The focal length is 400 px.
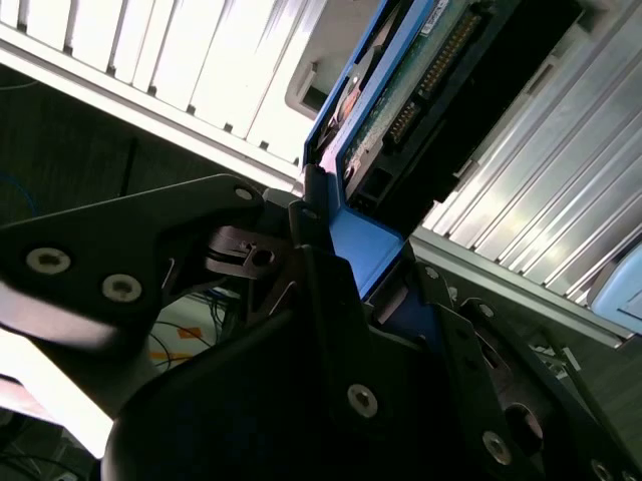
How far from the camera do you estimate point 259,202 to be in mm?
111

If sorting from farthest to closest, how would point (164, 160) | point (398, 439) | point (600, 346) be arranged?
point (600, 346) > point (164, 160) > point (398, 439)

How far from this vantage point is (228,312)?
1359 mm

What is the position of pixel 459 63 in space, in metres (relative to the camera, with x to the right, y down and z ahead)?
(0.038, -0.048, 0.109)

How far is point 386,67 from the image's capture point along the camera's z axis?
0.479ft

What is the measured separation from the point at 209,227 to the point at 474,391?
0.071 m

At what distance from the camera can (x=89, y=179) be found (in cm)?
132.8

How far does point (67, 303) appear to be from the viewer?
0.203 feet

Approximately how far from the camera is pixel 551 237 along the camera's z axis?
1.556 ft

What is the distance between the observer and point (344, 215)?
12.8 cm

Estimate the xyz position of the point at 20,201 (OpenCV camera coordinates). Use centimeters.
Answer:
(-105.0, -12.8, 137.4)

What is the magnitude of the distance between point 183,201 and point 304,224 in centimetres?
3.3

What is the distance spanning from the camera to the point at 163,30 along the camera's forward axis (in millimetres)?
357

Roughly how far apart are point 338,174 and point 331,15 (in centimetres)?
26.2

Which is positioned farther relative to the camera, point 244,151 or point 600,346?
point 600,346

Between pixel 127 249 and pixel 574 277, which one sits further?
pixel 574 277

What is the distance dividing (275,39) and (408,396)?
35.9cm

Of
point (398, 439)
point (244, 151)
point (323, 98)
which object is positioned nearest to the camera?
point (398, 439)

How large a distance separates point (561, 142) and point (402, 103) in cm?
37.6

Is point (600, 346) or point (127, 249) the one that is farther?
point (600, 346)

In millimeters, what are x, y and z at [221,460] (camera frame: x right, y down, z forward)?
(-14, 31, 54)

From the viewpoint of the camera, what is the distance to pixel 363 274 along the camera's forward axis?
5.47 inches
